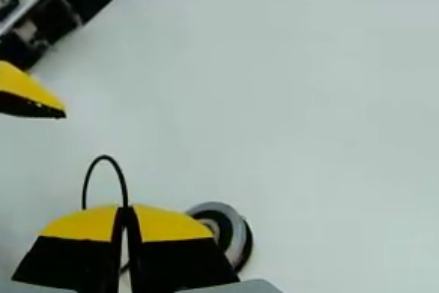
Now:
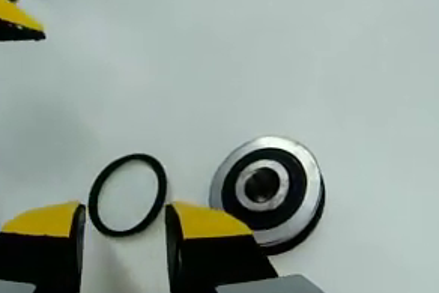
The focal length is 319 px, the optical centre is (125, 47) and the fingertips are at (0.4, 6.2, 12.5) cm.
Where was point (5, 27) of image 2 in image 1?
[24, 104]
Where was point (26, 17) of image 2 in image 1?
[45, 95]
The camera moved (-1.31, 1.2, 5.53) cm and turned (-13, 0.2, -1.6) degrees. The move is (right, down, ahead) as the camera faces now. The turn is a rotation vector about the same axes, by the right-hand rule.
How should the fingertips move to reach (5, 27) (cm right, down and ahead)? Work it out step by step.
Match in image 1: (24, 104)
Lens distortion: too large to triangulate
Depth by eye ~ 16.6 cm
Right of the camera ~ -6.6 cm
Down from the camera ~ -1.1 cm
Offset = (right, down, depth) - fingertips = (-6.6, -1.1, 16.6) - (0.4, 6.2, 12.5) = (-7.0, -7.3, 4.1) cm
Between the fingers? no
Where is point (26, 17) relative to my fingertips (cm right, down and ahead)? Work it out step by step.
Match in image 1: (45, 95)
Lens distortion: too large to triangulate
Depth by eye ~ 17.0 cm
Right of the camera ~ -5.5 cm
Down from the camera ~ -1.7 cm
Offset = (right, down, depth) - fingertips = (-5.5, -1.7, 17.0) - (0.4, 6.2, 12.5) = (-5.9, -7.9, 4.5) cm
Between the fingers? no
